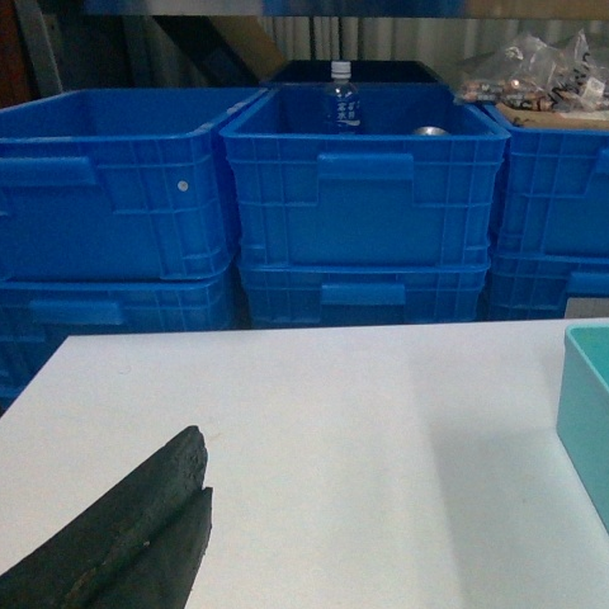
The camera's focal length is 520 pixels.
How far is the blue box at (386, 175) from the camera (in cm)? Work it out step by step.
True size ≈ 28.9 cm
Endpoints: (235, 175), (495, 175)
Size in pixels = 495 - 235 = 260 px
Distance = focal length × true size / size in pixels = 520 × 28.9 / 260 = 57.8 cm
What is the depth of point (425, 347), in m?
0.567
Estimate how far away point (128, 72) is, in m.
1.099
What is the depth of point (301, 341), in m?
0.573
